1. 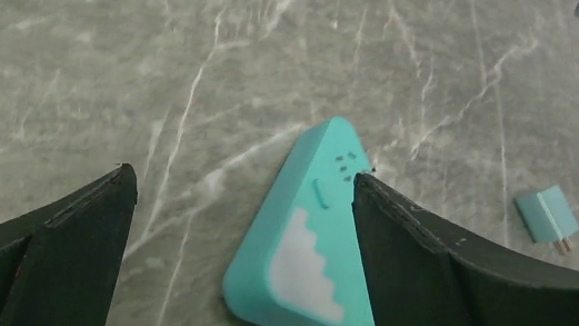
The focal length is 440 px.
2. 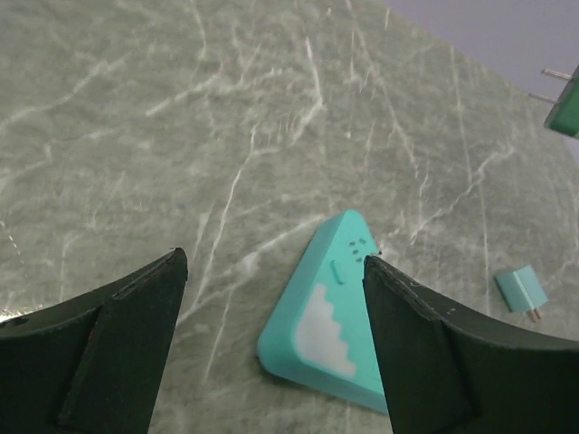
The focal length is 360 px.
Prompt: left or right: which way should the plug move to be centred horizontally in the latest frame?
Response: Left.

